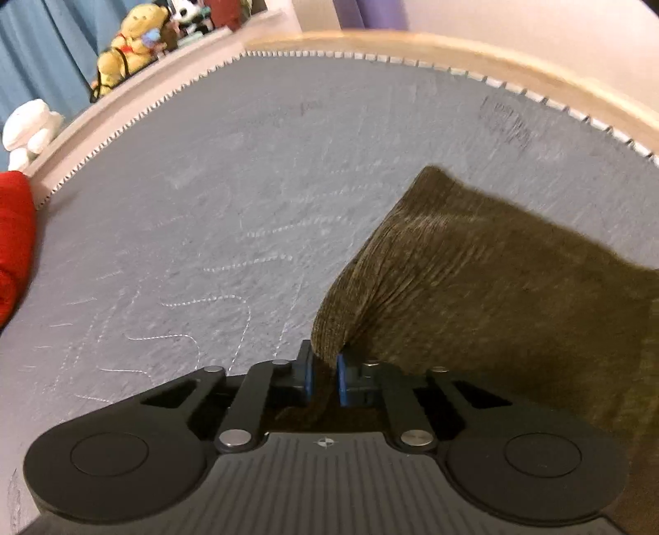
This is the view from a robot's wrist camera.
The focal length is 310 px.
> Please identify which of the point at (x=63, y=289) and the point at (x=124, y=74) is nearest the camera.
The point at (x=63, y=289)
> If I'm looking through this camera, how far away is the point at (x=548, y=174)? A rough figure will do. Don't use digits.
Twenty-three centimetres
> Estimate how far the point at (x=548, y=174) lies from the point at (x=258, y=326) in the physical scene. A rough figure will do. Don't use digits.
Twenty-nine centimetres
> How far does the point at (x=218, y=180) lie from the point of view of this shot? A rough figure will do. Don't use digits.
Thirty-six centimetres
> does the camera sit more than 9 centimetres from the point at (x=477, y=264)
Yes
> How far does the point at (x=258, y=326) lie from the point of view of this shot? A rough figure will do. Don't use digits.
Twenty-two centimetres
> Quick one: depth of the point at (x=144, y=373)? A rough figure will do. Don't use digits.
Twenty-two centimetres
